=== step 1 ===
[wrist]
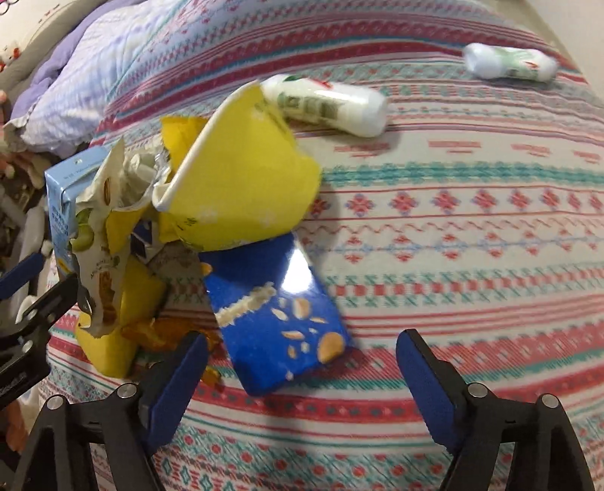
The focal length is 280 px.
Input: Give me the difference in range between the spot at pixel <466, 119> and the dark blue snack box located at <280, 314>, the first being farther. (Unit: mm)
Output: about 43 mm
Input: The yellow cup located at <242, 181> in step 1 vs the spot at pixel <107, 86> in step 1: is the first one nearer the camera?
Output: yep
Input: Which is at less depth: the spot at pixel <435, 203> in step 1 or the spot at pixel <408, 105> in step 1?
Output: the spot at pixel <435, 203> in step 1
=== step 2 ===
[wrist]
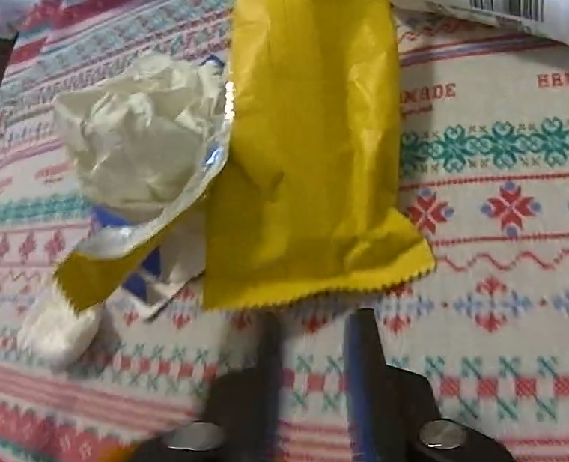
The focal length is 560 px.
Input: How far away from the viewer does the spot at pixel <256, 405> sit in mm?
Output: about 77 mm
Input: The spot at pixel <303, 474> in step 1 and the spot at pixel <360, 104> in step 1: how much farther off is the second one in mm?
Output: about 43 mm
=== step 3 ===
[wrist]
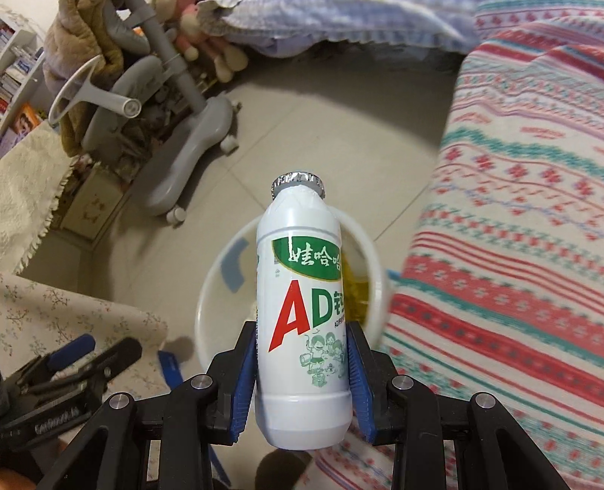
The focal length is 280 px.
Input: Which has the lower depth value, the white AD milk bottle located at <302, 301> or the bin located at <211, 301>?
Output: the white AD milk bottle
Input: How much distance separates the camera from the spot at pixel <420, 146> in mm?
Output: about 639 mm
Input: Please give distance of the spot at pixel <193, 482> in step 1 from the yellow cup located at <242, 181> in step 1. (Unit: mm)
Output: about 193 mm
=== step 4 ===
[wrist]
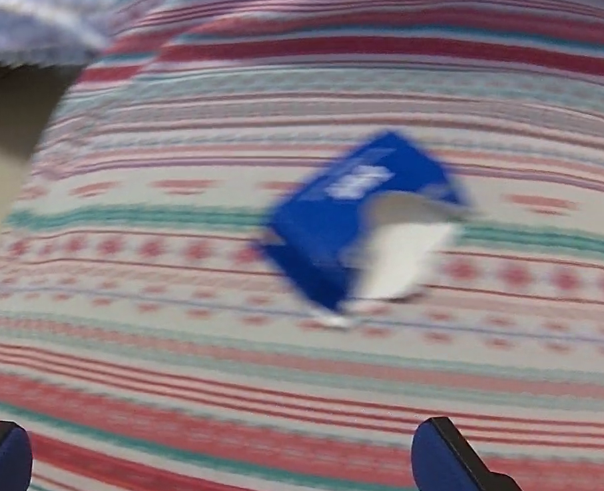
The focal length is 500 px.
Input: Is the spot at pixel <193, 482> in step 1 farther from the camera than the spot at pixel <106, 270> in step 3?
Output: nope
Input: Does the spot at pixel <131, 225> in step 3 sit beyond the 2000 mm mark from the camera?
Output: nope
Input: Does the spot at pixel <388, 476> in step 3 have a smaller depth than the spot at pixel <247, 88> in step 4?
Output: yep
